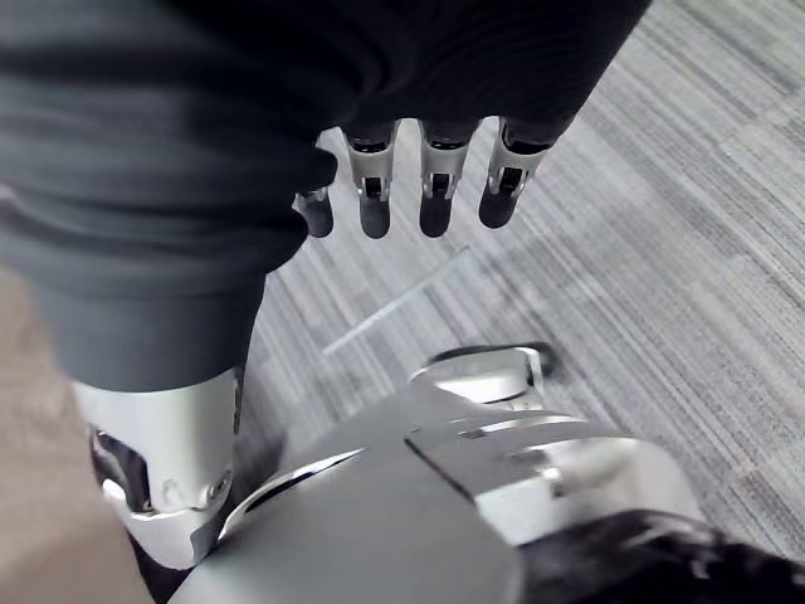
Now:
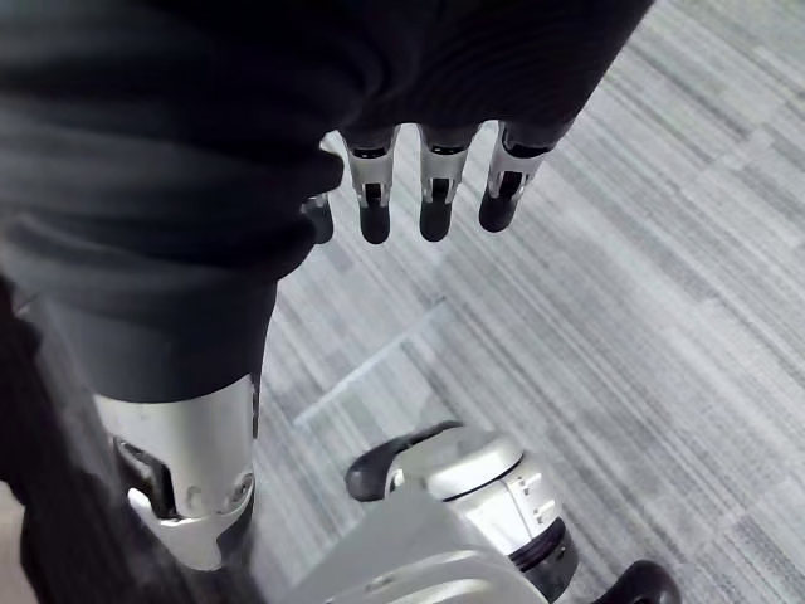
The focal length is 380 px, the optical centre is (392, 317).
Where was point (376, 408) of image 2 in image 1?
[396, 345]
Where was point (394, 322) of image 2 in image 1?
[418, 268]
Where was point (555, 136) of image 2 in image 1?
on the gripper
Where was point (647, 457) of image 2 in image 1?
[656, 406]
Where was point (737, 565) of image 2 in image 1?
[743, 518]
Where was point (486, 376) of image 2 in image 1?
[502, 321]
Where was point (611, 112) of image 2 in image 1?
[651, 66]
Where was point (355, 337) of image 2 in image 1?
[381, 280]
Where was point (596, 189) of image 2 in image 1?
[630, 143]
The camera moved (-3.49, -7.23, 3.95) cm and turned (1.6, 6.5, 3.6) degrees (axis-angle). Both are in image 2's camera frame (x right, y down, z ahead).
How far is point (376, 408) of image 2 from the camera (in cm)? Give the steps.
Same point in image 1: (396, 345)
Lens distortion: small
Without the rotation = (396, 345) rotated by (-1.6, -6.5, -3.6) degrees = (355, 357)
Disparity in y = 357 - 408 = -51 px
Pixels from centre = 357 - 317 = 40 px
Depth = (focal length × move down - pixels from centre × move ahead) / disparity = (380 × (-7.23) - 40 × 3.95) / (-51) = (-2747.4 - 158) / (-51) = -2905.4 / (-51) = 57.0 cm
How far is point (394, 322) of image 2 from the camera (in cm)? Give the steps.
Same point in image 1: (418, 268)
Lens distortion: small
Without the rotation = (418, 268) rotated by (-1.6, -6.5, -3.6) degrees = (372, 279)
Disparity in y = 279 - 322 = -43 px
Pixels from centre = 279 - 317 = -38 px
Depth = (focal length × move down - pixels from centre × move ahead) / disparity = (380 × (-7.23) - (-38) × 3.95) / (-43) = (-2747.4 - (-150.1)) / (-43) = -2597.3 / (-43) = 60.4 cm
